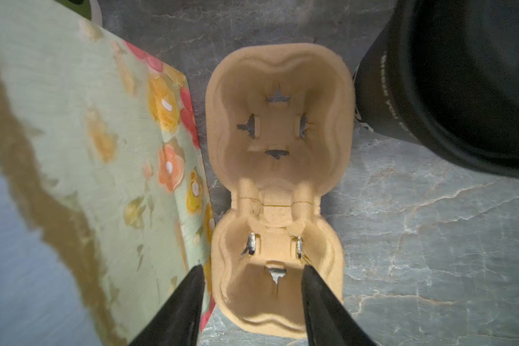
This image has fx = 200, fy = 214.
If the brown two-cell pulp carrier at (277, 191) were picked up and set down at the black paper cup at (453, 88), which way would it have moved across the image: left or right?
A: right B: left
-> A
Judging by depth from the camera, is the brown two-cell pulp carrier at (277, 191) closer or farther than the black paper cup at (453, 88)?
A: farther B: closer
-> A
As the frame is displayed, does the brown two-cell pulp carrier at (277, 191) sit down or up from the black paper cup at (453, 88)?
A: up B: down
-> B
